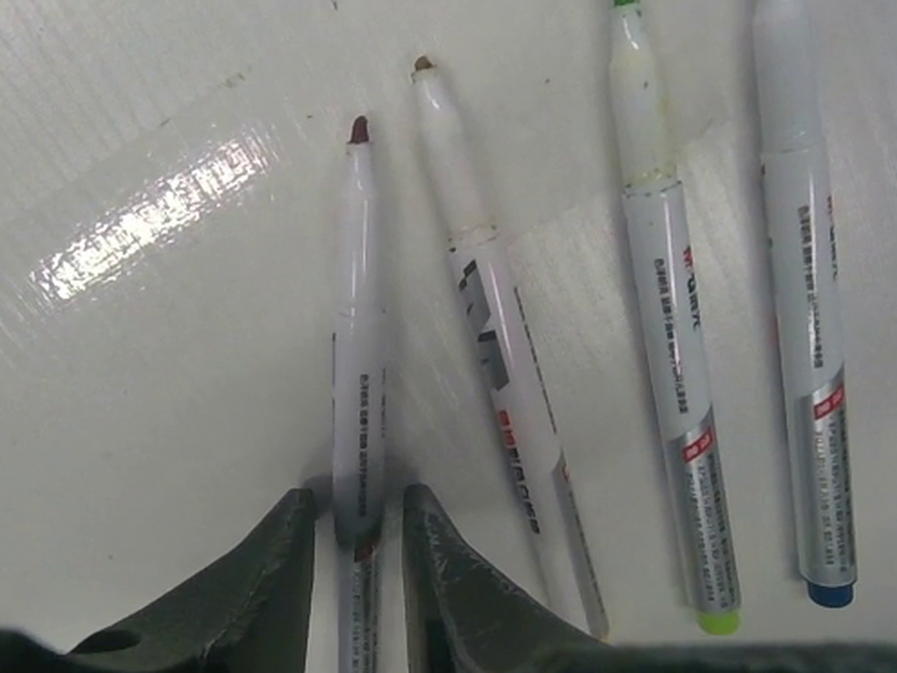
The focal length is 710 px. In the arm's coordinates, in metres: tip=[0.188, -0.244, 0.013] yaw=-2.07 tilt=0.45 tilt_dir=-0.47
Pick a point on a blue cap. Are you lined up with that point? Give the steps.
Blue cap: at (829, 596)
Going straight down, the gripper lands at: (359, 498)
Gap right in the picture: about 0.102 m
Gap up in the picture: about -0.020 m
Picture right, in the arm's axes = (cos(yaw), sin(yaw)) = (cos(-2.07), sin(-2.07)) = (-0.479, -0.878)
Picture up, in the arm's axes = (-sin(yaw), cos(yaw)) = (0.878, -0.479)
Move = gap right * picture right + gap up * picture up = 0.102 * (-0.479, -0.878) + (-0.020) * (0.878, -0.479) = (-0.066, -0.080) m
New position = tip + move = (0.188, -0.244) + (-0.066, -0.080) = (0.122, -0.324) m
Length of the move = sqrt((-0.066)^2 + (-0.080)^2) = 0.104 m
Lined up (within 0.02 m)? 0.104 >= 0.02, so no
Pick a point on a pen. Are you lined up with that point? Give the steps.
Pen: at (487, 288)
Going straight down, the gripper lands at: (359, 498)
Gap right in the picture: about 0.024 m
Gap up in the picture: about 0.047 m
Picture right, in the arm's axes = (cos(yaw), sin(yaw)) = (cos(-2.07), sin(-2.07)) = (-0.479, -0.878)
Picture up, in the arm's axes = (-sin(yaw), cos(yaw)) = (0.878, -0.479)
Move = gap right * picture right + gap up * picture up = 0.024 * (-0.479, -0.878) + 0.047 * (0.878, -0.479) = (0.030, -0.044) m
New position = tip + move = (0.188, -0.244) + (0.030, -0.044) = (0.218, -0.288) m
Length of the move = sqrt(0.030^2 + (-0.044)^2) = 0.053 m
Lined up (within 0.02 m)? 0.053 >= 0.02, so no
